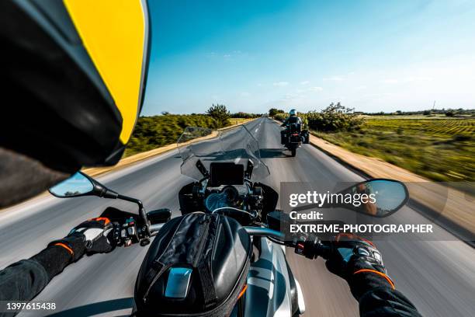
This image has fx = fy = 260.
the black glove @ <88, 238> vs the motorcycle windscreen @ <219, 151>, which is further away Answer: motorcycle windscreen
